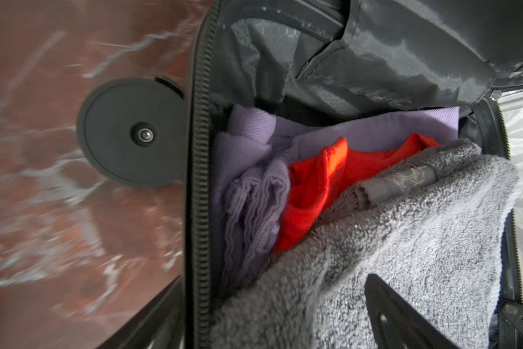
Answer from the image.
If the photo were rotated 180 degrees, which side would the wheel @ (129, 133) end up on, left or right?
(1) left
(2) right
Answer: 2
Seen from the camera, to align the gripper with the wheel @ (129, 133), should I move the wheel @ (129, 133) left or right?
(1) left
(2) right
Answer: 2
